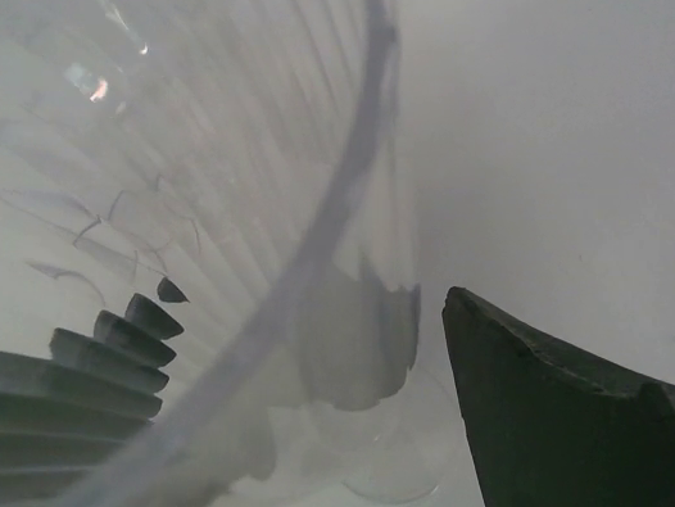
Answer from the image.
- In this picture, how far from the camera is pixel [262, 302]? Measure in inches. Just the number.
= 9.3
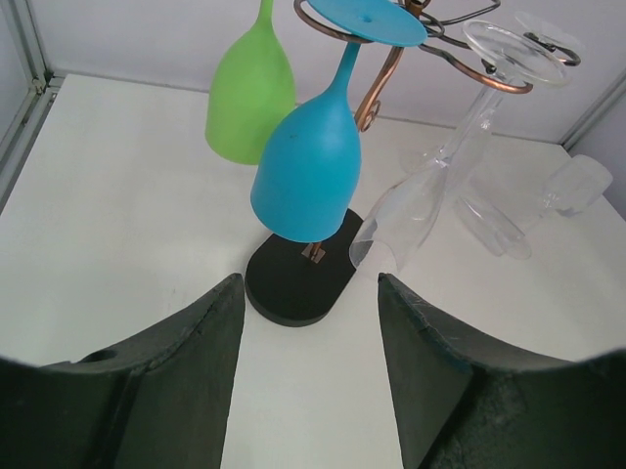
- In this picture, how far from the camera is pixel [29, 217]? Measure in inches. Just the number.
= 17.9
